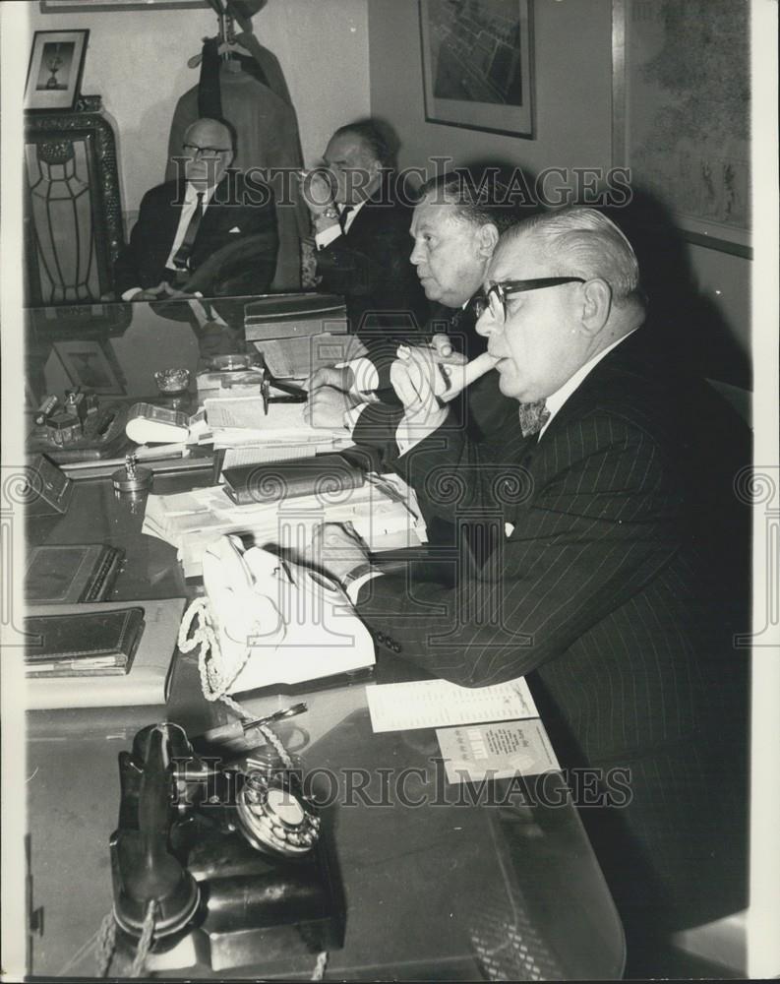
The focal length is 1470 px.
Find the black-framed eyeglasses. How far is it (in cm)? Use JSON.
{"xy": [511, 288], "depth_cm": 166.7}
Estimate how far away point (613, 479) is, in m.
1.558
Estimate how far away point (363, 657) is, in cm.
156.3
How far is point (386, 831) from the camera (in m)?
1.350
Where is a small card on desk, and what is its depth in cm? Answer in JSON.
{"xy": [496, 751], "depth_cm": 143.9}
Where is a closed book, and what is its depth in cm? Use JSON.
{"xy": [121, 685], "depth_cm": 152.3}
